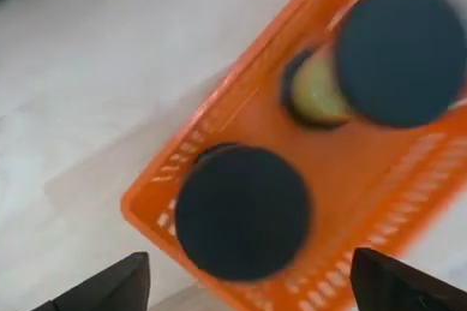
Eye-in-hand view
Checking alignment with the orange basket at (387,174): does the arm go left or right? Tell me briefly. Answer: For alignment with the orange basket at (387,174), the direction of travel is right.
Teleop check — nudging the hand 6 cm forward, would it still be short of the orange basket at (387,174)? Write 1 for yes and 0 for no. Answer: 1
